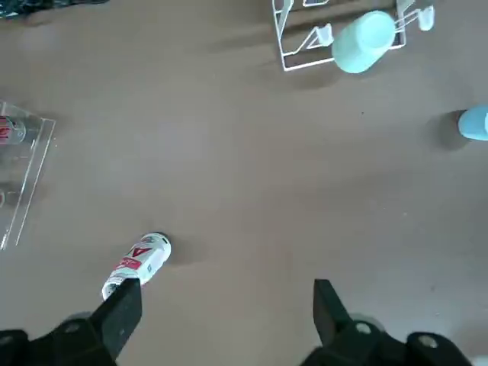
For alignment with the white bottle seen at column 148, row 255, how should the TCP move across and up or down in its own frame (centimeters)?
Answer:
left: 16.9 centimetres and down: 11.4 centimetres
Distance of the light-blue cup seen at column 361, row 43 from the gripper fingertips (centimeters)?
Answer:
approximately 39.0 centimetres
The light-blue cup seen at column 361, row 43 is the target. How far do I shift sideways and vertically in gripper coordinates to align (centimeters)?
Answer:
right: 16.4 centimetres and up: 21.5 centimetres
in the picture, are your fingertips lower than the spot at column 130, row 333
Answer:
no
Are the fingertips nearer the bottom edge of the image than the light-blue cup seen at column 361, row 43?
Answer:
yes
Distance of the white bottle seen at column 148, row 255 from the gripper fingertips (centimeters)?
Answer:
approximately 40.4 centimetres
